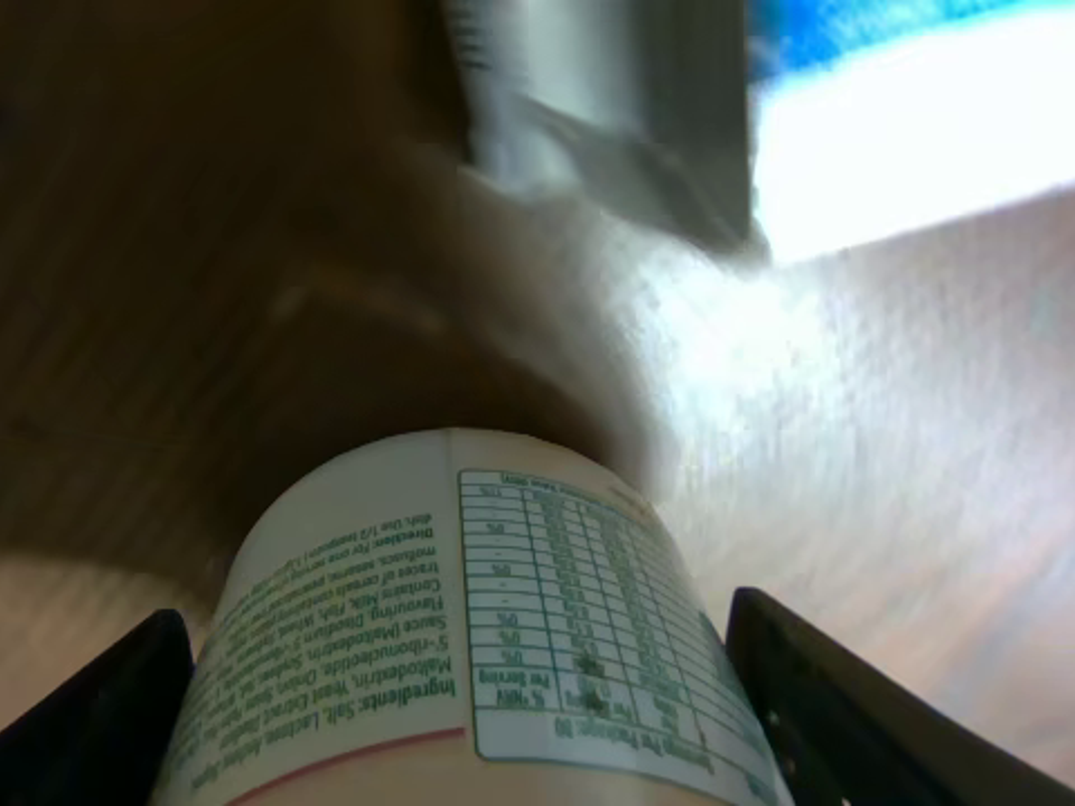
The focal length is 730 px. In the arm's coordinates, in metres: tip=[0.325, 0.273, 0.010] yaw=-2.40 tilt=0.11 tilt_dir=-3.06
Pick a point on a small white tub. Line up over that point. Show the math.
Small white tub: at (466, 585)
Going straight down, the gripper lands at: (438, 560)
Offset right in the image: about 0.001 m
Offset up in the image: about 0.026 m (as if seen from straight overhead; perspective puts the point's pixel below the landing spot)
Image right, in the arm's axes = (cos(yaw), sin(yaw)) = (cos(-2.40), sin(-2.40)) = (-0.737, -0.675)
Image up, in the arm's axes = (-sin(yaw), cos(yaw)) = (0.675, -0.737)
Move = offset right * image right + offset up * image up = 0.001 * (-0.737, -0.675) + 0.026 * (0.675, -0.737) = (0.017, -0.020) m
Goal = tip + move = (0.325, 0.273) + (0.017, -0.020) = (0.342, 0.253) m
Distance to move = sqrt(0.017^2 + (-0.020)^2) = 0.026 m
Lined up before the move (within 0.02 m)? 0.026 >= 0.02, so no
